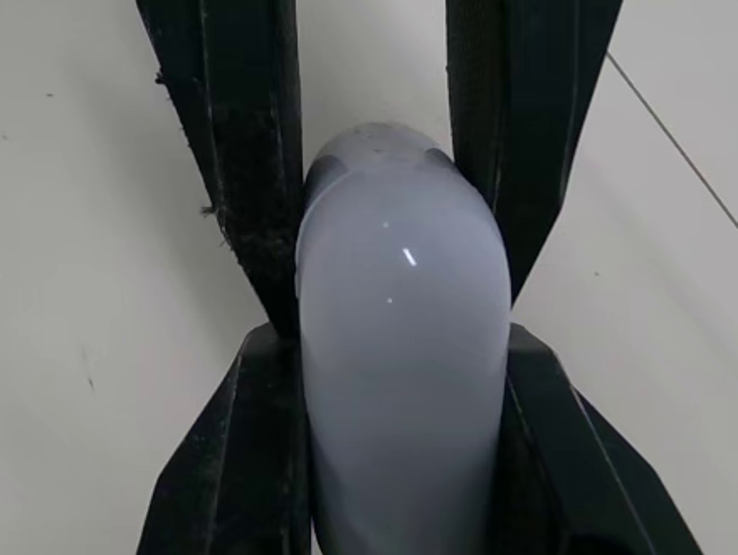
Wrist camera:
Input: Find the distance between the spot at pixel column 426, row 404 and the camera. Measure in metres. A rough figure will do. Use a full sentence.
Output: Looking through the camera, the spot at pixel column 426, row 404 is about 0.06 m away.
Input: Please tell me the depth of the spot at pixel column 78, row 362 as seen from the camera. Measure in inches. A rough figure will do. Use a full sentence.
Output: Looking through the camera, the spot at pixel column 78, row 362 is about 6 in away.
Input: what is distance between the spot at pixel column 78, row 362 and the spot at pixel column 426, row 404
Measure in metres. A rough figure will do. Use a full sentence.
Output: The real-world distance between the spot at pixel column 78, row 362 and the spot at pixel column 426, row 404 is approximately 0.11 m.
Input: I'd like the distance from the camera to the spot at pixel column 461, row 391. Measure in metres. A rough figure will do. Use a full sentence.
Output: From the lens, the spot at pixel column 461, row 391 is about 0.06 m away.
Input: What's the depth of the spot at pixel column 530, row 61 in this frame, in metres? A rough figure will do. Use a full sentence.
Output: The z-distance from the camera to the spot at pixel column 530, row 61 is 0.07 m.
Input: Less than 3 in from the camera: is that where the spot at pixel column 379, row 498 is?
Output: yes
